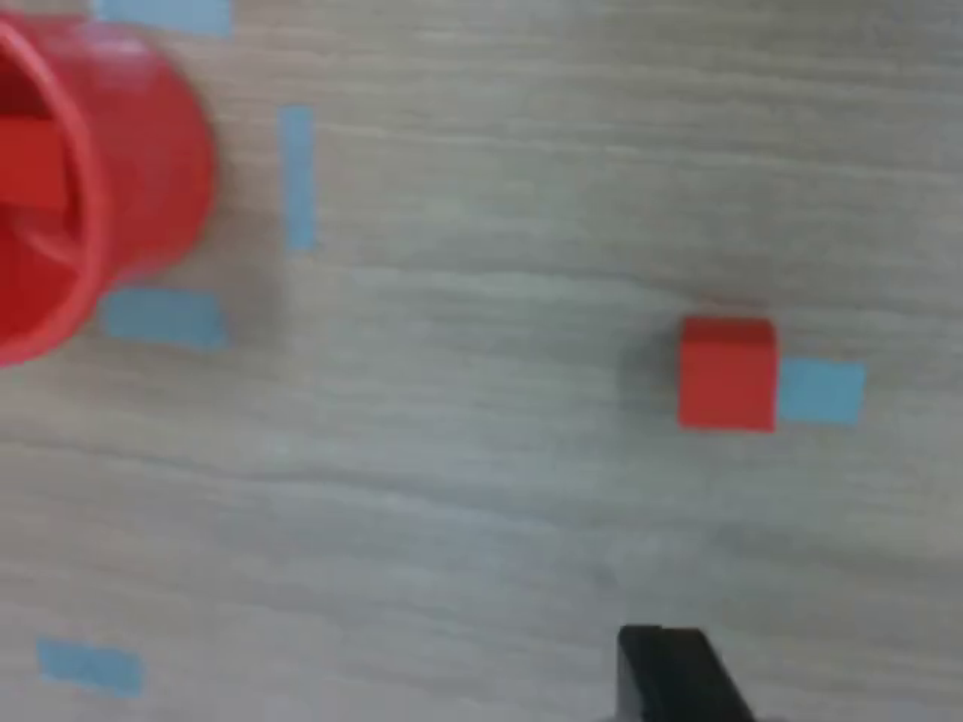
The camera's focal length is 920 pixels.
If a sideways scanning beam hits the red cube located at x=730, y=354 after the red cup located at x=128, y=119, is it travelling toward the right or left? right
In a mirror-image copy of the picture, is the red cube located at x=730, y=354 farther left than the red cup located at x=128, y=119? yes
